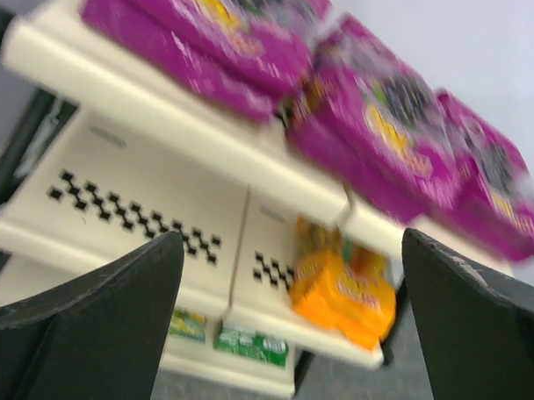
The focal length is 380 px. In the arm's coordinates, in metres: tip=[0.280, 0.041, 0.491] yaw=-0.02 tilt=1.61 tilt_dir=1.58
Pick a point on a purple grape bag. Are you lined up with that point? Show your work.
Purple grape bag: at (247, 20)
Going straight down, the gripper lands at: (112, 389)
Error right in the picture ≈ -0.033 m, after correcting for the viewing angle (in raw pixels, the point is right of the landing spot)
Error up in the picture ≈ 0.161 m
Picture right, in the arm's axes = (cos(yaw), sin(yaw)) = (cos(-0.02), sin(-0.02)) = (1.000, -0.020)
Picture up, in the arm's axes = (-sin(yaw), cos(yaw)) = (0.020, 1.000)
Move = error right * picture right + error up * picture up = -0.033 * (1.000, -0.020) + 0.161 * (0.020, 1.000) = (-0.030, 0.162) m
New position = tip + move = (0.280, 0.041) + (-0.030, 0.162) = (0.250, 0.203) m
Distance to move = sqrt((-0.030)^2 + 0.162^2) = 0.165 m
Lined up (within 0.02 m)? 0.165 >= 0.02, so no
